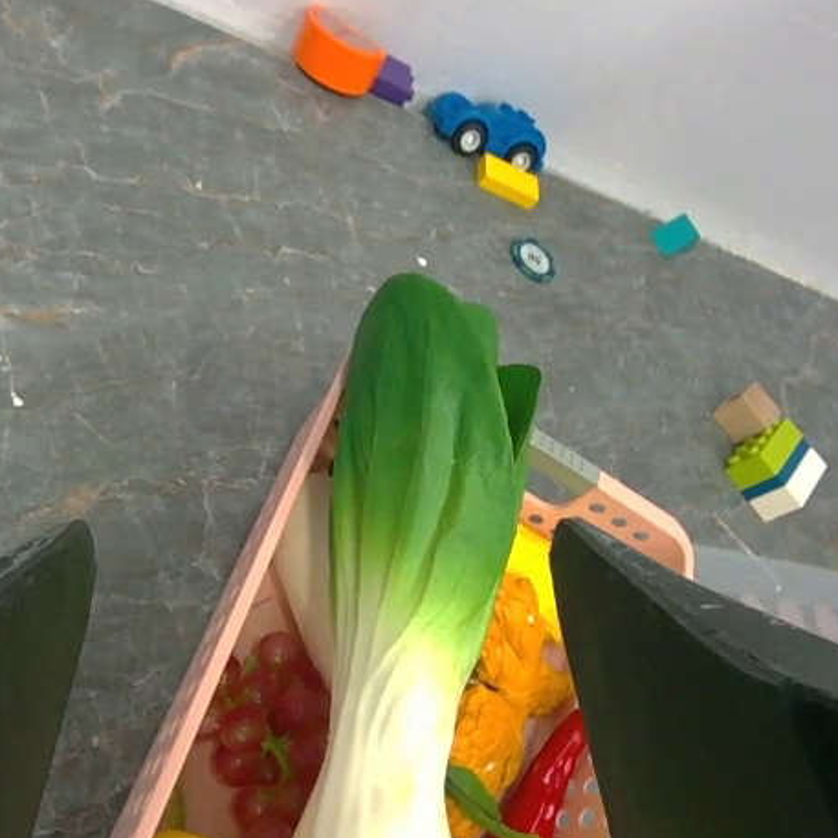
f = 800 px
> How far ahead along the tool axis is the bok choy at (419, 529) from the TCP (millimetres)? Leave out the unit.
73
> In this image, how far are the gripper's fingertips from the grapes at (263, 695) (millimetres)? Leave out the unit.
198
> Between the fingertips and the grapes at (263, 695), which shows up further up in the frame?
The fingertips.
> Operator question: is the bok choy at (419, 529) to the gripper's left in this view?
Nope.
